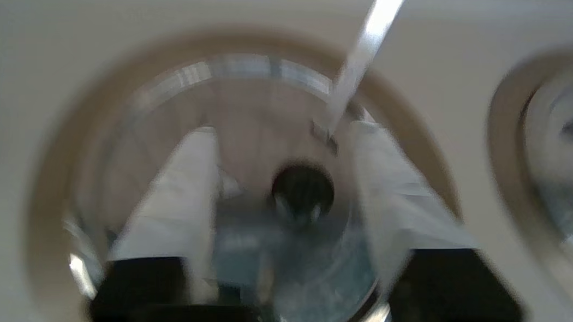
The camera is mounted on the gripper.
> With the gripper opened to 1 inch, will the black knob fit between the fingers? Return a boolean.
False
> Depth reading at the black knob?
9.6 inches.
